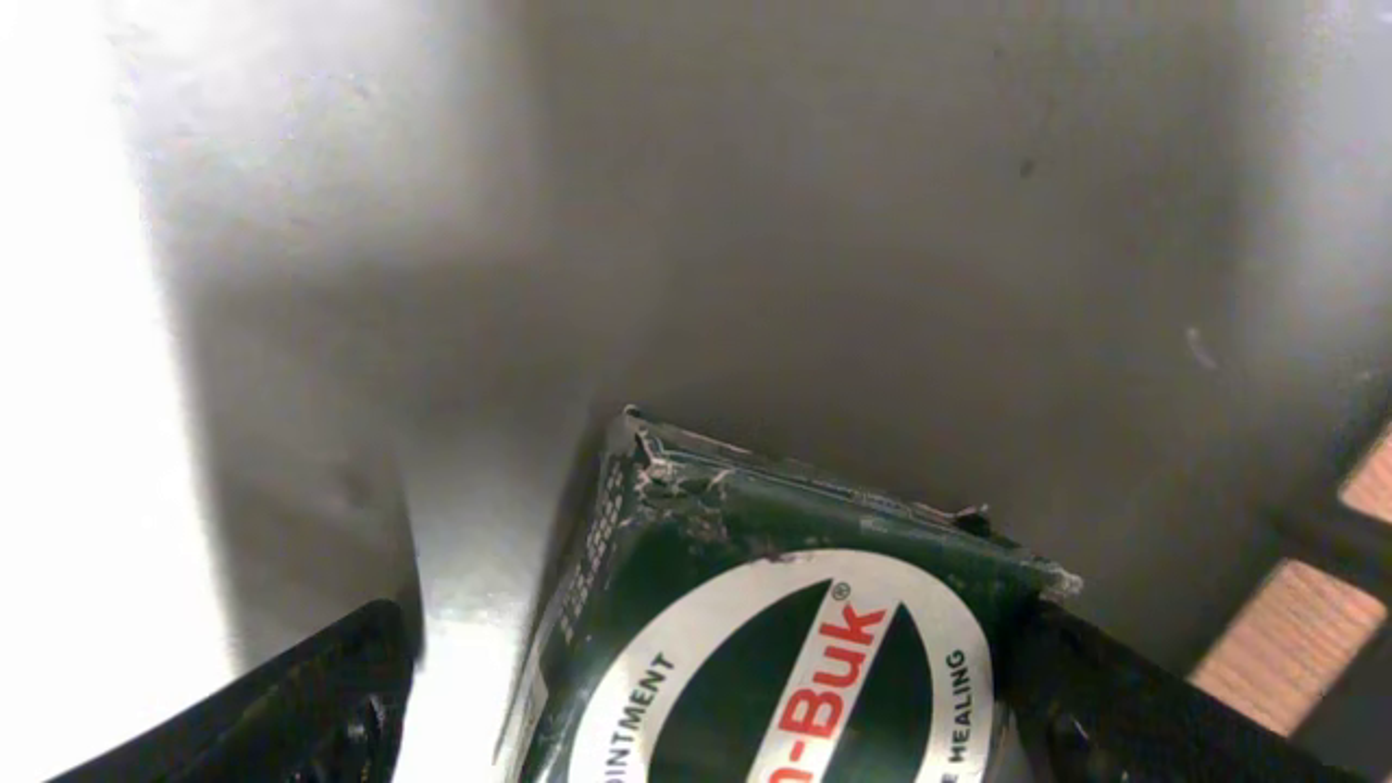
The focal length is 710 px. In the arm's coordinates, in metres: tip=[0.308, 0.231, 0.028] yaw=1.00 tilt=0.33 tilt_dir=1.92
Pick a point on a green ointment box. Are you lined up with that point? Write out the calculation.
Green ointment box: pixel (779, 612)
Going straight down, the gripper lands at: (694, 642)
Offset right in the image ≈ 0.006 m
Offset up in the image ≈ 0.012 m
Image right, in the arm's axes = (cos(yaw), sin(yaw)) = (cos(1.00), sin(1.00)) = (0.540, 0.841)
Image up, in the arm's axes = (-sin(yaw), cos(yaw)) = (-0.841, 0.540)
Move = offset right × image right + offset up × image up = 0.006 × (0.540, 0.841) + 0.012 × (-0.841, 0.540) = (-0.007, 0.012) m
Target = tip + move = (0.308, 0.231) + (-0.007, 0.012) = (0.301, 0.243) m
Distance to move = √((-0.007)² + 0.012²) = 0.014 m
Lined up (within 0.02 m)? 0.014 < 0.02, so yes
